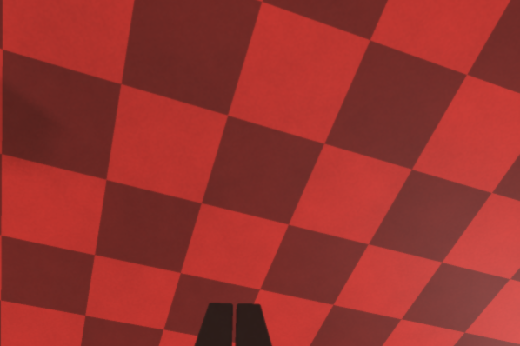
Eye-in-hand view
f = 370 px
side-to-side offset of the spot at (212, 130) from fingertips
Left: 0.2 in.
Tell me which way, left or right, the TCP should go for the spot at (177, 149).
Left.
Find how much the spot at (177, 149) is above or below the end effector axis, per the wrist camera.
Up: 1.9 in.
